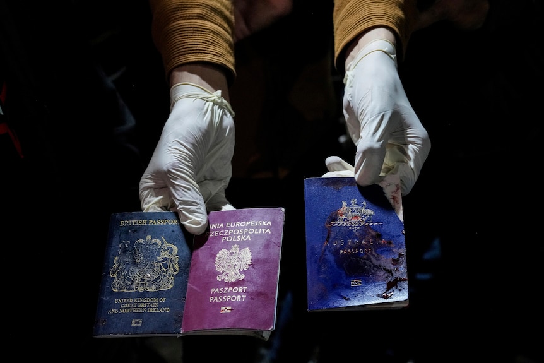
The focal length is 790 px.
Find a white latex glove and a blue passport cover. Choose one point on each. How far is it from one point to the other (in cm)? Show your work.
White latex glove: at (382, 119), depth ≈ 73.4 cm
Blue passport cover: at (353, 247), depth ≈ 70.5 cm
Offset across the image ≈ 12.0 cm
Depth offset = 73.4 - 70.5 = 2.9 cm
Total distance = √(offset across the image² + depth offset²) = √(12.0² + 2.9²) = 12.3 cm
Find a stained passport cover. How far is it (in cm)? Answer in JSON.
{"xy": [236, 273], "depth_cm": 70.9}
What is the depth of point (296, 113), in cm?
89.9
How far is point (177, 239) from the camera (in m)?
0.74
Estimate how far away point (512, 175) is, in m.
0.83
